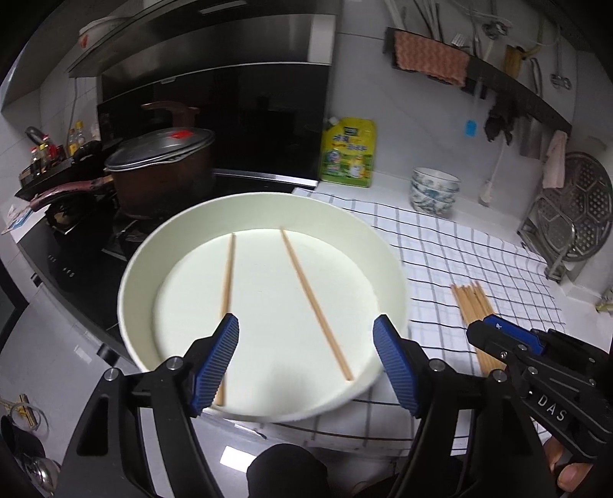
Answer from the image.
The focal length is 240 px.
**Question:** Give an estimate of the distance between the surface at <398, 241> and the surface at <237, 153>.
**Answer:** ~44.3 cm

**Question:** Would the surface at <482, 373> be farther from the viewpoint than the surface at <338, 199>?
**Answer:** nope

**Question:** Where along the depth axis is the surface at <465, 251>, counting from the camera?
**Answer:** ~40.7 cm

**Question:** Roughly how much farther back than the surface at <272, 216> is the surface at <398, 241>?
**Answer:** ~6.3 cm

**Question:** Tell me the distance from the viewpoint to the surface at <237, 153>.
**Answer:** ~54.5 cm

